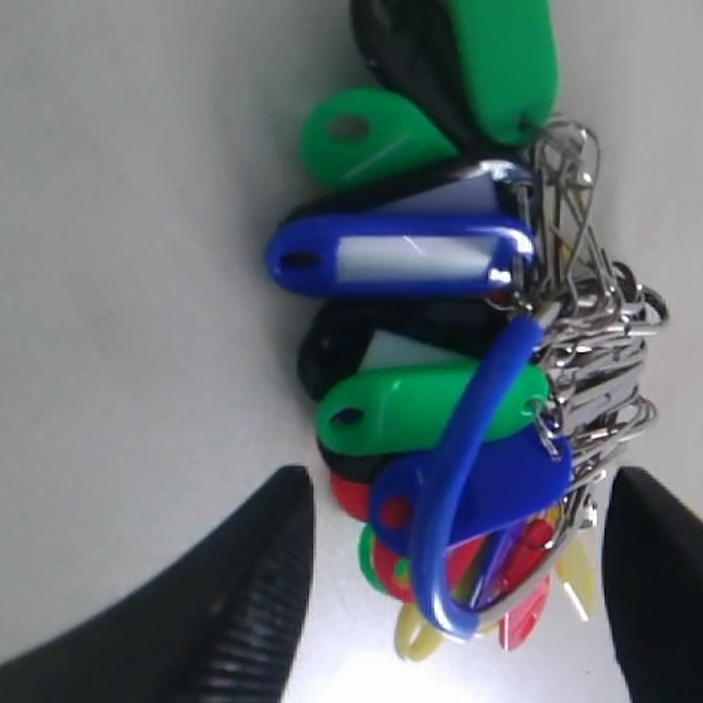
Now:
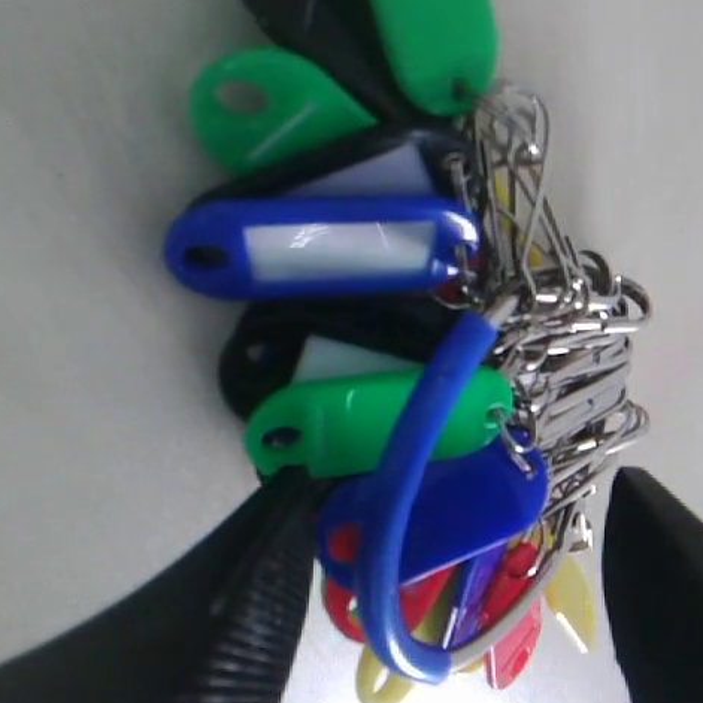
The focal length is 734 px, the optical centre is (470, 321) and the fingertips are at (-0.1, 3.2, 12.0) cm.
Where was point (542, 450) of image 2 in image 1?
[564, 436]
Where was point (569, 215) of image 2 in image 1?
[603, 230]
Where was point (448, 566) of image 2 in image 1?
[483, 535]
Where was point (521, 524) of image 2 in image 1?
[546, 502]
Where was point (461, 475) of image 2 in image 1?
[498, 456]
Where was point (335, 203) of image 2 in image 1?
[417, 218]
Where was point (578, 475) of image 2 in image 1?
[591, 461]
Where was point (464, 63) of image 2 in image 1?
[530, 101]
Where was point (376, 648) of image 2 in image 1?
[422, 603]
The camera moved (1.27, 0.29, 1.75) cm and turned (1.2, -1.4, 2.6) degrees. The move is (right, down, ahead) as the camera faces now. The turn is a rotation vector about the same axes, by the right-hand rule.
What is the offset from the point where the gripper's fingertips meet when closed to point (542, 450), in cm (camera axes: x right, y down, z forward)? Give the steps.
Match in image 1: (564, 436)
Lens distortion: small
With the camera's turn undone = (564, 436) rotated by (-1.2, 1.4, -2.6) degrees = (588, 447)
Disparity in x = 588 - 542 = 46 px
Pixels from centre = 588 - 470 = 118 px
Depth = (focal length · move right - pixels from centre · move ahead) / disparity = (734 · 1.27 - 118 · 1.75) / 46 = (932.18 - 206.5) / 46 = 725.68 / 46 = 15.8 cm
Right of the camera = (x - centre x) · depth / focal length = (542 - 470) · 15.8 / 734 = 1.5 cm
Down from the camera = (y - centre y) · depth / focal length = (450 - 321) · 15.8 / 734 = 2.8 cm
From the fingertips = (right, down, depth) - fingertips = (1.5, 2.8, 15.8) - (-0.1, 3.2, 12.0) = (1.6, -0.4, 3.8) cm
If I closed now, would that point be between the fingertips? no
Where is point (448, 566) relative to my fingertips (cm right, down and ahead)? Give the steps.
Match in image 1: (483, 535)
Lens distortion: small
With the camera's turn undone = (483, 535) rotated by (-1.2, 1.4, -2.6) degrees = (511, 551)
Disparity in x = 511 - 448 = 63 px
Pixels from centre = 511 - 470 = 41 px
Depth = (focal length · move right - pixels from centre · move ahead) / disparity = (734 · 1.27 - 41 · 1.75) / 63 = (932.18 - 71.75) / 63 = 860.43 / 63 = 13.7 cm
Right of the camera = (x - centre x) · depth / focal length = (448 - 470) · 13.7 / 734 = -0.4 cm
Down from the camera = (y - centre y) · depth / focal length = (566 - 321) · 13.7 / 734 = 4.6 cm
From the fingertips = (right, down, depth) - fingertips = (-0.4, 4.6, 13.7) - (-0.1, 3.2, 12.0) = (-0.3, 1.4, 1.7) cm
If I closed now, would that point be between the fingertips? no
